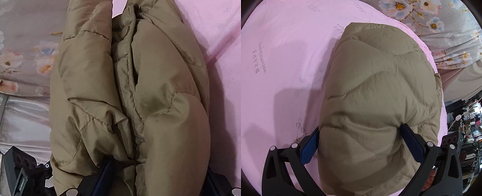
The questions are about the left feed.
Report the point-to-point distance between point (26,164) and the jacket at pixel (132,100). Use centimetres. approx. 27.2 centimetres
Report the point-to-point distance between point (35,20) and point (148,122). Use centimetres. approx. 81.3 centimetres
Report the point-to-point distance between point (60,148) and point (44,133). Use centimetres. approx. 90.3 centimetres
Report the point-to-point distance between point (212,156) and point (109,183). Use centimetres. approx. 7.2 centimetres
